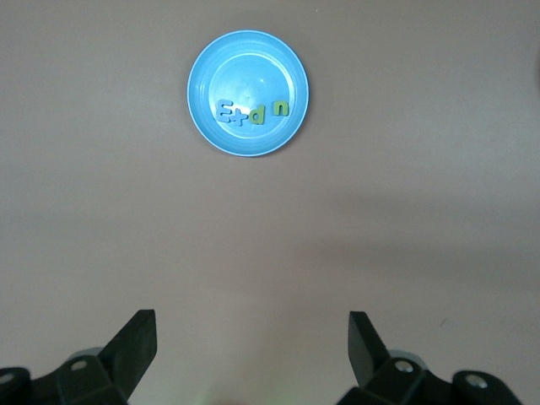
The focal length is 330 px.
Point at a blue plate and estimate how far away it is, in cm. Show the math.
Location: (202, 101)
Endpoints: (248, 30), (248, 156)
Size in the image = 156 − 30 = 126 px
Actual size ≈ 19.9 cm
Depth = focal length × actual size ÷ size in the image = 330 × 19.9 ÷ 126 = 52.1 cm
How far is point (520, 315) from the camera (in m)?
0.60
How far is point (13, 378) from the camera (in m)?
0.10
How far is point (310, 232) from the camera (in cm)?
59.3
